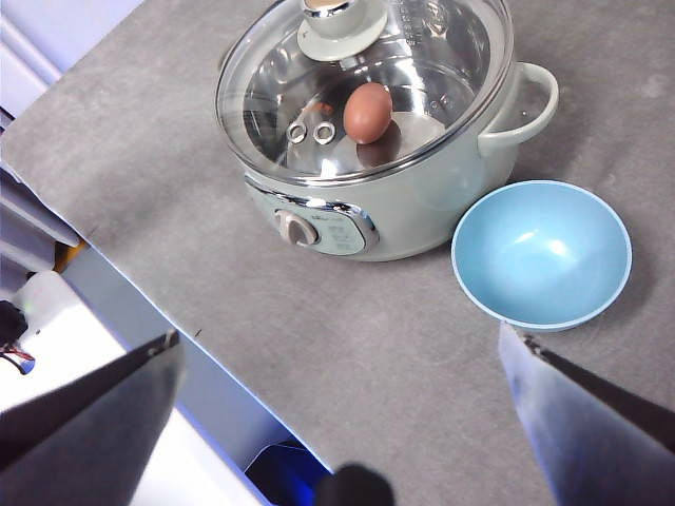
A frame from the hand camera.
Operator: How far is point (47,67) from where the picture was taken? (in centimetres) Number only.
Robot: 121.9
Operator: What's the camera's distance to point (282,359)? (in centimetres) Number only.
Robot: 41.8
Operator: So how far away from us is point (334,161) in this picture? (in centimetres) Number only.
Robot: 47.0
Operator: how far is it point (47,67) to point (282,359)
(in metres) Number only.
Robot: 1.209
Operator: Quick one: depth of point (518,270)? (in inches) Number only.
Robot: 15.2
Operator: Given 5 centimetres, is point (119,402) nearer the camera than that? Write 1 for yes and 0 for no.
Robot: 0
